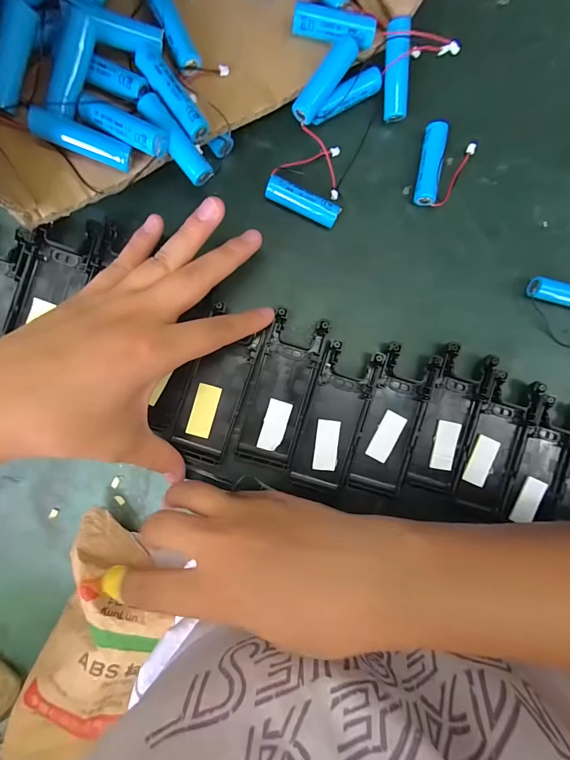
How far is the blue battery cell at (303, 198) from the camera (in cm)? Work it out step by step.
Opposite edges: (266, 184), (337, 219)
True size ≈ 5.2 cm
Apparent size = √((337 − 266)² + (219 − 184)²) = 79 px
Focal length ≈ 350 px
Depth = focal length × true size / apparent size = 350 × 5.2 / 79 = 23.0 cm
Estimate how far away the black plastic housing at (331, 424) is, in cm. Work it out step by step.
Opposite edges: (342, 344), (294, 483)
True size ≈ 9.9 cm
Apparent size = √((342 − 294)² + (483 − 344)²) = 147 px
Depth = focal length × true size / apparent size = 350 × 9.9 / 147 = 23.6 cm
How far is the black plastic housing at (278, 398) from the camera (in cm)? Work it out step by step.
Opposite edges: (319, 321), (270, 465)
True size ≈ 10.2 cm
Apparent size = √((319 − 270)² + (465 − 321)²) = 152 px
Depth = focal length × true size / apparent size = 350 × 10.2 / 152 = 23.5 cm
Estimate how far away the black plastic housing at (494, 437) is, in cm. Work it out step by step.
Opposite edges: (498, 372), (458, 504)
True size ≈ 9.7 cm
Apparent size = √((498 − 458)² + (504 − 372)²) = 138 px
Depth = focal length × true size / apparent size = 350 × 9.7 / 138 = 24.6 cm
